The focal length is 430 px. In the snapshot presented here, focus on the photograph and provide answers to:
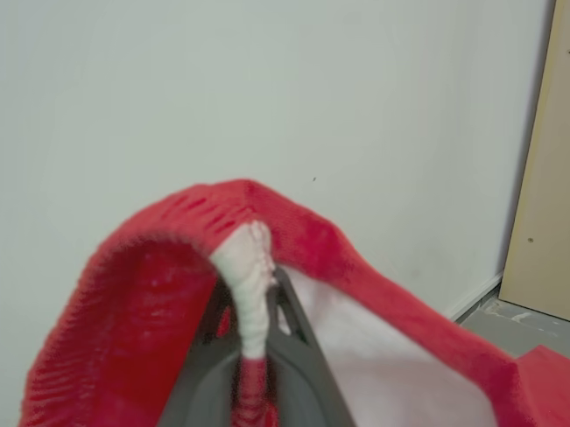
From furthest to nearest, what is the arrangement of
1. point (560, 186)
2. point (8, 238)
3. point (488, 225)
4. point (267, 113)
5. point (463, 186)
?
point (560, 186)
point (488, 225)
point (463, 186)
point (267, 113)
point (8, 238)

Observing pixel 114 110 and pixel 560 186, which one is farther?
pixel 560 186

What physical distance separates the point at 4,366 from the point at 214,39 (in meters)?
0.384

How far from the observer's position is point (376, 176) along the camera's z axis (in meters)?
0.703

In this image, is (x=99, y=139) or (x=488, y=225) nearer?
(x=99, y=139)

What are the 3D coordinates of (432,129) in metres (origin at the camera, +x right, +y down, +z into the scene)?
(0.257, -0.148, 0.797)

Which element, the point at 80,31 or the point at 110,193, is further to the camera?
the point at 110,193

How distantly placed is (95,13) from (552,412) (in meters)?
0.551

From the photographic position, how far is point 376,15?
634 millimetres

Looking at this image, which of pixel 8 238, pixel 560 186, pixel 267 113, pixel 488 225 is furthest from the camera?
pixel 560 186

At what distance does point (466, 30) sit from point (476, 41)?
4.7cm

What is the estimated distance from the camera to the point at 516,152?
109.0 centimetres

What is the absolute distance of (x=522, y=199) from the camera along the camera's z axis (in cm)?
128.9

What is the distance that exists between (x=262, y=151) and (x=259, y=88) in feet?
0.240

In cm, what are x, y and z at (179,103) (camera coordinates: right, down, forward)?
(-10.9, -11.4, 44.3)

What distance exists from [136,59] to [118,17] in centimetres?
3.7

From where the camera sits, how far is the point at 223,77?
0.474 m

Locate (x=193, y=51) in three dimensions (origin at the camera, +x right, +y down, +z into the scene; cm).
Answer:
(-9.4, -16.6, 44.2)

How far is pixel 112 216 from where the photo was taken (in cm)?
41.2

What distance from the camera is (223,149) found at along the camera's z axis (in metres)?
0.492

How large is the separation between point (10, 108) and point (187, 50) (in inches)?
7.08

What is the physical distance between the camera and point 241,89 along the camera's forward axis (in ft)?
1.616

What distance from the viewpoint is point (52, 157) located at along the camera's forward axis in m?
0.365
